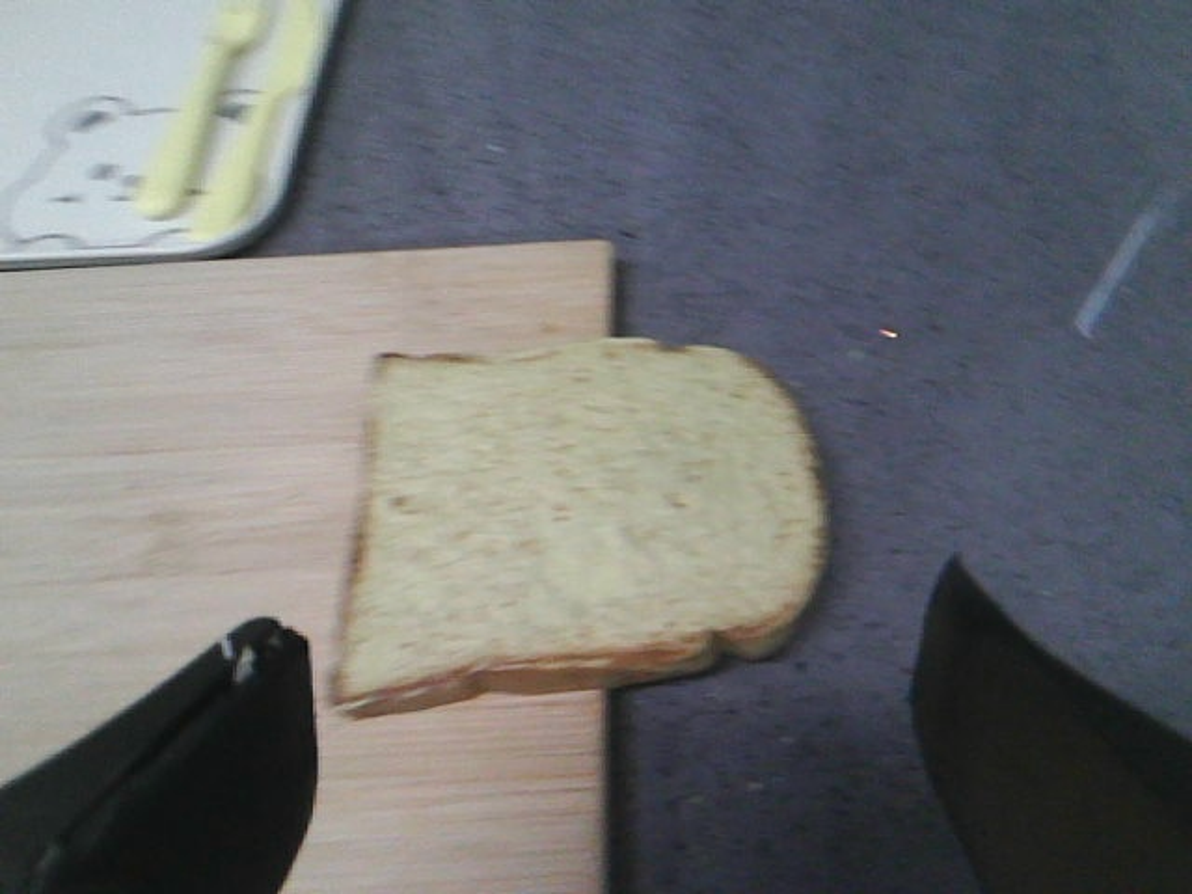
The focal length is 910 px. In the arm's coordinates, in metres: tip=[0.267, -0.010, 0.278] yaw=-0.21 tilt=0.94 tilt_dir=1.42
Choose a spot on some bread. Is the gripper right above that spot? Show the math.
Bread: pixel (593, 513)
Spot straight below the gripper: (661, 867)
Offset right in the image ≈ -0.015 m
Offset up in the image ≈ 0.093 m
Image right, in the arm's axes = (cos(yaw), sin(yaw)) = (cos(-0.21), sin(-0.21)) = (0.978, -0.208)
Image up, in the arm's axes = (-sin(yaw), cos(yaw)) = (0.208, 0.978)
Move = offset right · image right + offset up · image up = -0.015 · (0.978, -0.208) + 0.093 · (0.208, 0.978) = (0.005, 0.094) m
New position = tip + move = (0.267, -0.010) + (0.005, 0.094) = (0.272, 0.084) m
Distance to move = √(0.005² + 0.094²) = 0.094 m
Lined up (within 0.02 m)? 0.094 ≥ 0.02, so no
